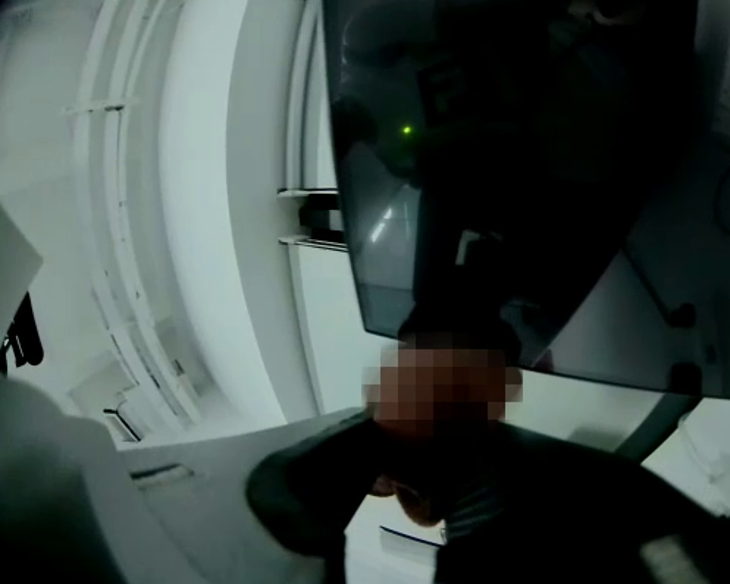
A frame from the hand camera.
The z-distance from the camera to the surface at 312,413 is 1001 millimetres.
The distance from the camera to the surface at 366,184 comes out to 76 millimetres.
Comparing how far the surface at 269,345 and the surface at 476,236 are from the camera, the nearer is the surface at 476,236.
The surface at 354,345 appears at a camera distance of 691 millimetres.
